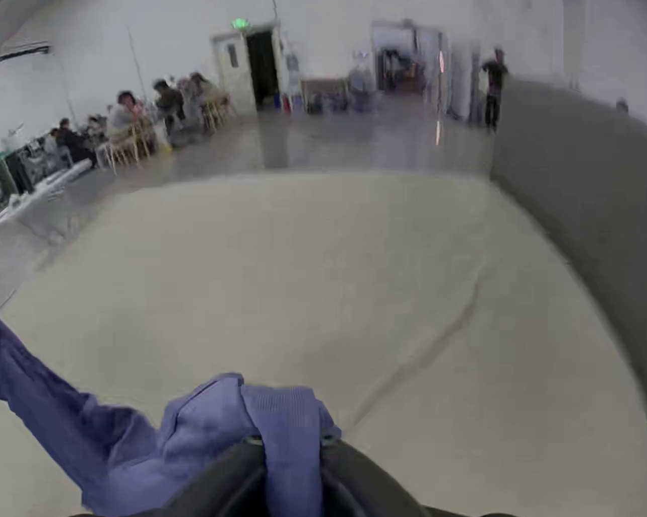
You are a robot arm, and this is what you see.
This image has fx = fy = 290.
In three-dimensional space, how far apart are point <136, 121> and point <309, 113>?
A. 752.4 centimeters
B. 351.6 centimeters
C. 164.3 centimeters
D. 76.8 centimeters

B

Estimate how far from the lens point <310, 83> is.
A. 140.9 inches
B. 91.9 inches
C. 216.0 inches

C

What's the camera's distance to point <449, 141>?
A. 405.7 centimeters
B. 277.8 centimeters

A

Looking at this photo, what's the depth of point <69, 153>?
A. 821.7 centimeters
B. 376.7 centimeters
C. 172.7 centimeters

B

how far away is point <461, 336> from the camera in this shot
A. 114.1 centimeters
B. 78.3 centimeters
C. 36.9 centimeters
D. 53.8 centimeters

D

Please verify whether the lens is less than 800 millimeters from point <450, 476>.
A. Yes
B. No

A

